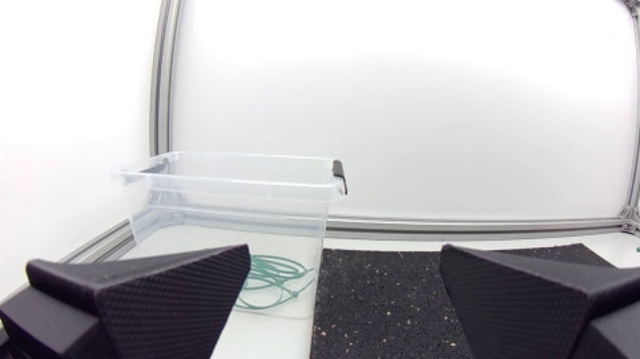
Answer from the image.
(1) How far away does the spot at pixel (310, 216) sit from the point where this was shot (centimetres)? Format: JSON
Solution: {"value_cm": 29.8}
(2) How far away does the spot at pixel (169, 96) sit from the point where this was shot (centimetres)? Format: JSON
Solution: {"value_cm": 58.3}
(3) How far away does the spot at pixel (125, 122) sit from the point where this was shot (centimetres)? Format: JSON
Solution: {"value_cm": 49.3}
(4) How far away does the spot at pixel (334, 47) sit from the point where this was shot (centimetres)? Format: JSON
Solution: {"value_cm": 56.9}
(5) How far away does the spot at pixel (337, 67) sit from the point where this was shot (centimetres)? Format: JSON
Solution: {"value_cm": 57.8}
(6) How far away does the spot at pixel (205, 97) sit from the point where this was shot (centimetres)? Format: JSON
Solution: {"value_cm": 60.4}
